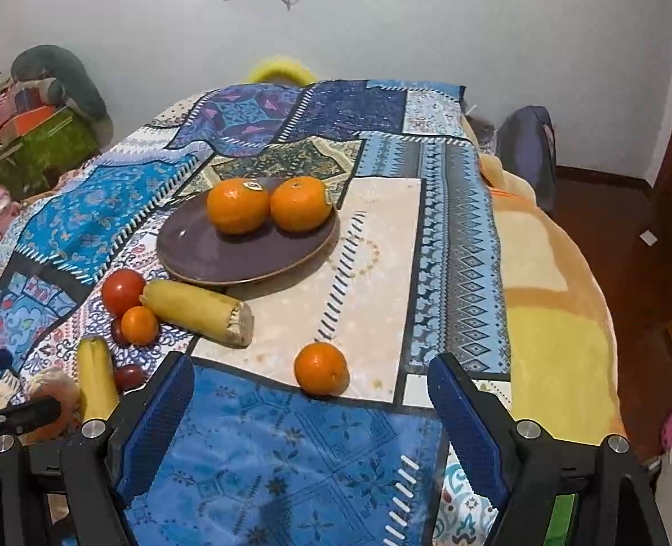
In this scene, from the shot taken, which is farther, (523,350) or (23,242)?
(23,242)

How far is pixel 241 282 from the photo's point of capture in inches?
11.31

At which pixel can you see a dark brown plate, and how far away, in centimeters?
(201, 250), 34.6 centimeters

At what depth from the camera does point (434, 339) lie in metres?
0.264

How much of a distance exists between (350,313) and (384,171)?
0.805 ft

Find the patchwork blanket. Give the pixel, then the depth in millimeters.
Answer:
(296,459), 202 millimeters

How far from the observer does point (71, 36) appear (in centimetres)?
100.2

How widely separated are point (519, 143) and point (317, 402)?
4.529ft

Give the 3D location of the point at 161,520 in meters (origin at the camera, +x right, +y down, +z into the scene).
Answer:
(-0.104, 0.156, 0.156)

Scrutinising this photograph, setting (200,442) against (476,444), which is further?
(200,442)

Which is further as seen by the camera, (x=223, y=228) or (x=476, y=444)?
(x=223, y=228)

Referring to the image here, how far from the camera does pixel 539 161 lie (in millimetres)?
1181

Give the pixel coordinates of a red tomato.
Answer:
(123, 291)

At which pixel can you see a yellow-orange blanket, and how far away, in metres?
(550, 302), 0.287 metres

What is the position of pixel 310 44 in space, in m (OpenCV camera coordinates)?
(-0.087, -0.912, 1.175)

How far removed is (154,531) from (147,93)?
5.540 ft

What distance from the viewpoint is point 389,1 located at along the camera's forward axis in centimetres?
102.8

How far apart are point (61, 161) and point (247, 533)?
168.7 centimetres

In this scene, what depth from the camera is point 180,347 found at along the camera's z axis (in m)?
0.265

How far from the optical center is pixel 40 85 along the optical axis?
3.217 ft

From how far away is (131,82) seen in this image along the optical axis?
48.57 inches
